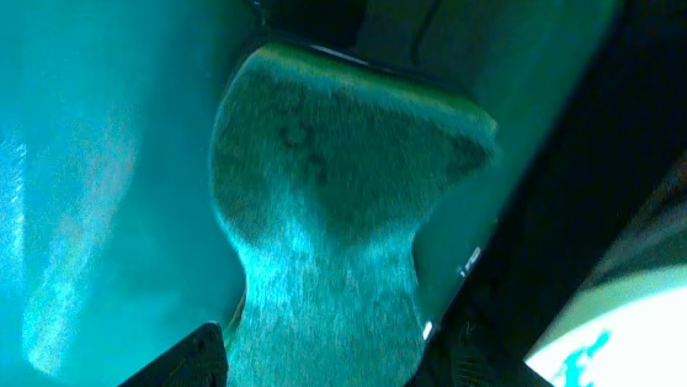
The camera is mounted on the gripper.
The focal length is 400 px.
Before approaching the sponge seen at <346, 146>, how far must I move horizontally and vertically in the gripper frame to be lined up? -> right 0.003 m, then up 0.043 m
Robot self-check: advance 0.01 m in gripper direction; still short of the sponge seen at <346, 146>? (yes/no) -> yes
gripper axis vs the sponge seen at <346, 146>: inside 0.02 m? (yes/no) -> no
